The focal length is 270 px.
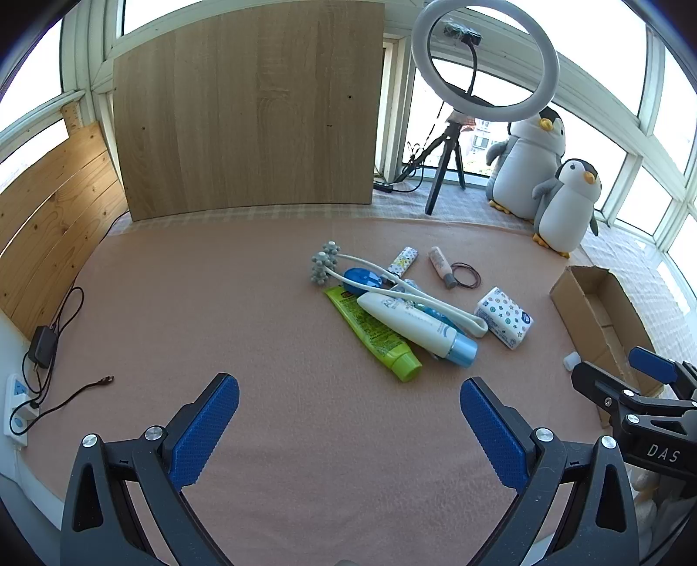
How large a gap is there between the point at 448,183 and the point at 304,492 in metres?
0.674

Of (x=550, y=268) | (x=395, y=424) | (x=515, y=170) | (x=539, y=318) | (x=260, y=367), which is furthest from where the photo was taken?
(x=515, y=170)

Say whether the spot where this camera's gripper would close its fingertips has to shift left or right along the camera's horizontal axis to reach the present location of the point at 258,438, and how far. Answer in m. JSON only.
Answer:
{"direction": "left", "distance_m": 0.088}

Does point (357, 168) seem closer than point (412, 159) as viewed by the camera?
Yes

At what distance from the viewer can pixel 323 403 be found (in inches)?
9.99

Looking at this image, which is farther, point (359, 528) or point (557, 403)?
point (557, 403)

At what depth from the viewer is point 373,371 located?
0.280 meters

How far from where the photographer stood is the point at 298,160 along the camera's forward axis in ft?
1.419

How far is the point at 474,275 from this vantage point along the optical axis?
38.5 cm

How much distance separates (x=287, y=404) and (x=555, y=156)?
69.1cm

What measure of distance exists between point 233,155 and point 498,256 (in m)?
0.514

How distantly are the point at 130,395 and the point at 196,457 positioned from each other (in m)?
0.276

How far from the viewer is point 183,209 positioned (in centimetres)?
46.3

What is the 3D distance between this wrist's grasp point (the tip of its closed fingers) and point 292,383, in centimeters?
15.8

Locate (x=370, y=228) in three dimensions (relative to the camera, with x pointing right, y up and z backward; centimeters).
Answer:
(3.5, 11.6, -44.3)

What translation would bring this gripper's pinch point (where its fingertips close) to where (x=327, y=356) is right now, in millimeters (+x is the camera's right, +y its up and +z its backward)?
(-24, -31, -158)

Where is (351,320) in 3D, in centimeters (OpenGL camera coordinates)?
(0.2, -2.7, -30.9)

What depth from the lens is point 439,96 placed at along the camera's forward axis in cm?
36.8

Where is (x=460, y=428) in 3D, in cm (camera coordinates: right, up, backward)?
(11.5, -13.6, -23.8)

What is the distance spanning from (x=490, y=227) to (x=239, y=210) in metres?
0.499

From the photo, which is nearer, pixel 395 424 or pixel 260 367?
pixel 395 424

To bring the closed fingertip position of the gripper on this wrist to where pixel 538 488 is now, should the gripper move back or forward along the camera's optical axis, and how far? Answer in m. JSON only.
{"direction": "back", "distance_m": 0.089}

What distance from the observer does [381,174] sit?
1.875 feet

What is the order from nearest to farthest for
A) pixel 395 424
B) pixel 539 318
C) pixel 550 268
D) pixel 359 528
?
pixel 359 528 → pixel 395 424 → pixel 539 318 → pixel 550 268

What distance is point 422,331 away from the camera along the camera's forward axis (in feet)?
0.893

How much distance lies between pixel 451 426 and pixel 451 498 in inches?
3.09

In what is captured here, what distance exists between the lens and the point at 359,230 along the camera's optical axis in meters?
0.438
